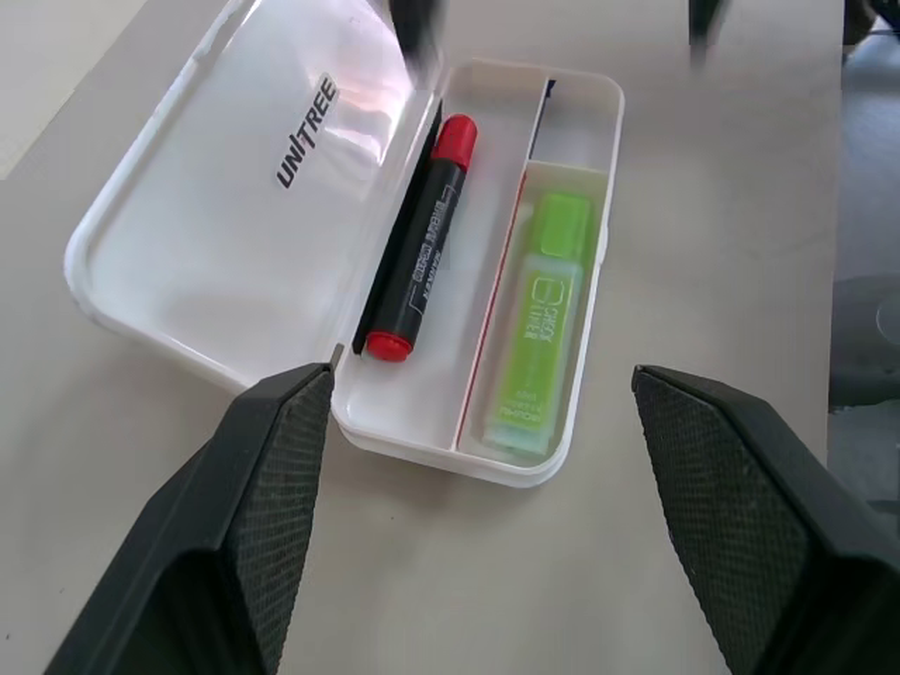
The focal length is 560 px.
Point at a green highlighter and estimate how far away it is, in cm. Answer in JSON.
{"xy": [523, 411], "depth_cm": 19.5}
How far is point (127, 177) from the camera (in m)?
0.15
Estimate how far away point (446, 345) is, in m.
0.22
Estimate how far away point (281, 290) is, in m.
0.19
